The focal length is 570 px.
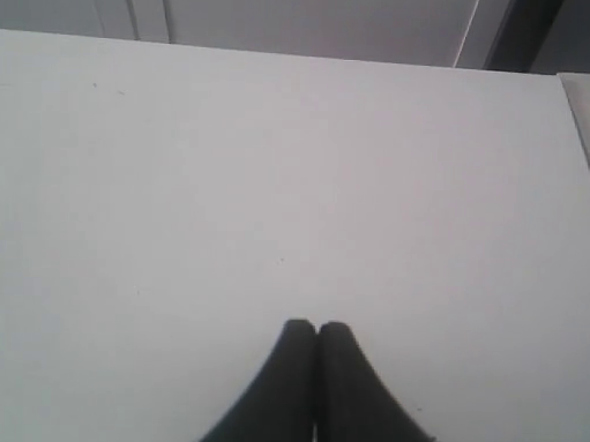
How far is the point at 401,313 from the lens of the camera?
403mm

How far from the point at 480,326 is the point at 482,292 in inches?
1.05

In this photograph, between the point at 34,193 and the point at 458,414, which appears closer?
the point at 458,414

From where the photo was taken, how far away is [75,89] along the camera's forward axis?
52.3 cm

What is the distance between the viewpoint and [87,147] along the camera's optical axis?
48.6cm

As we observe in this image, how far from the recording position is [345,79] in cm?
53.9

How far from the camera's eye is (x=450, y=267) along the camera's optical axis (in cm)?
42.5

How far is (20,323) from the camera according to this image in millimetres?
396

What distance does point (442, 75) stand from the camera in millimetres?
543

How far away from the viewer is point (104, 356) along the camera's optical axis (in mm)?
384

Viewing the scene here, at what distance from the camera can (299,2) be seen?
961 millimetres

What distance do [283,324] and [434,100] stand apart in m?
0.263

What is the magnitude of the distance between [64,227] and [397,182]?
0.865 ft

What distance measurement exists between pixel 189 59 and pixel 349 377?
0.503 metres

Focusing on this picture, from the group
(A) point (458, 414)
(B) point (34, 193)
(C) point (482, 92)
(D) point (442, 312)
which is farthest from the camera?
(C) point (482, 92)

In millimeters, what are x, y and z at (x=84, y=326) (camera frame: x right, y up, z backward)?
(-142, -71, -396)

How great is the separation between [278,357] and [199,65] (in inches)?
19.12

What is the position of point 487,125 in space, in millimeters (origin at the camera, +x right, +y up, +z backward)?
(174, 87, -508)

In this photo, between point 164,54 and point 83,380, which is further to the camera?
point 164,54

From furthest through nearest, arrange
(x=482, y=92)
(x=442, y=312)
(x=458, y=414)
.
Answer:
(x=482, y=92) > (x=442, y=312) > (x=458, y=414)

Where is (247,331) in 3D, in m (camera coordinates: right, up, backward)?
(-0.032, -0.076, -0.394)

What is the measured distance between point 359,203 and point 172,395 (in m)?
0.201

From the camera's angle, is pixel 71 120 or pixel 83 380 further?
pixel 71 120
